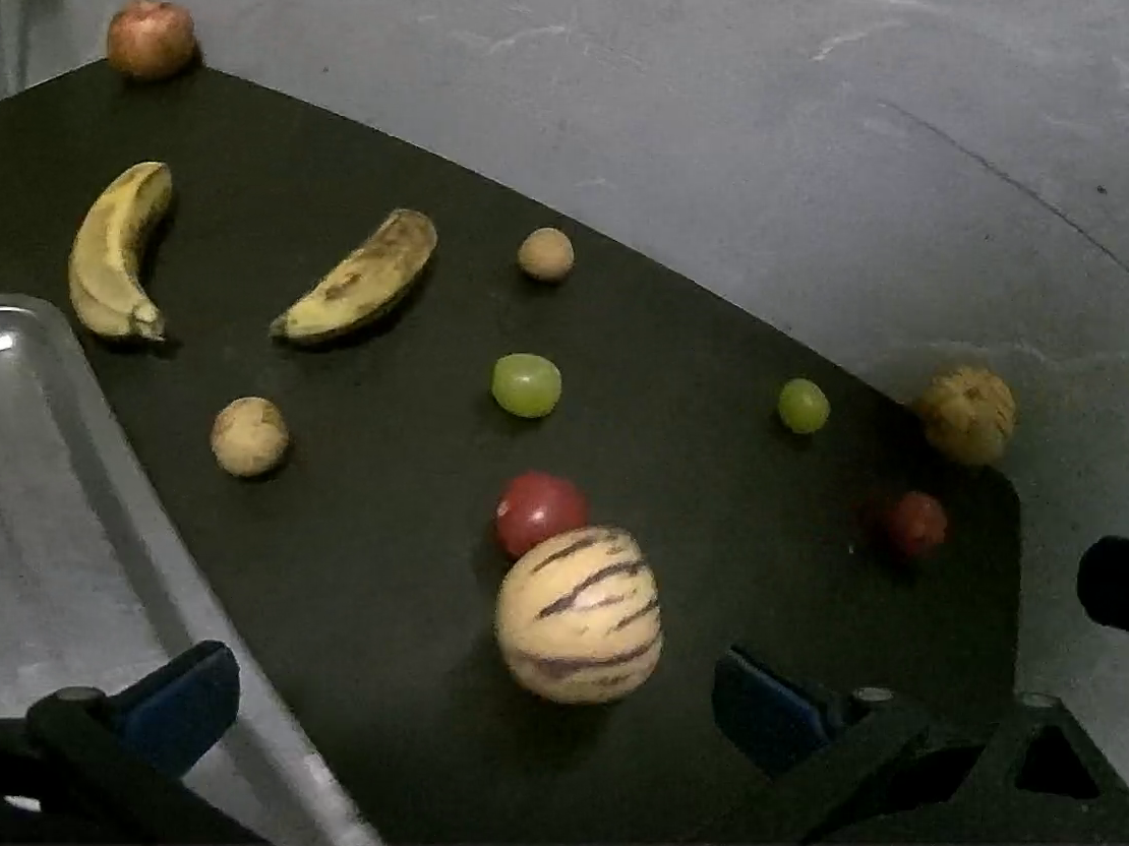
Q: Which side of the apple at (150, 38) is the red fruit at (539, 512) on in the image, left or right?
A: right
Q: If you start at the apple at (150, 38) and move toward the red fruit at (539, 512) in the picture, do you go down or up?
A: down
Q: Which direction, right or left, gets the striped yellow melon at (577, 614) over to the apple at (150, 38)?
A: left
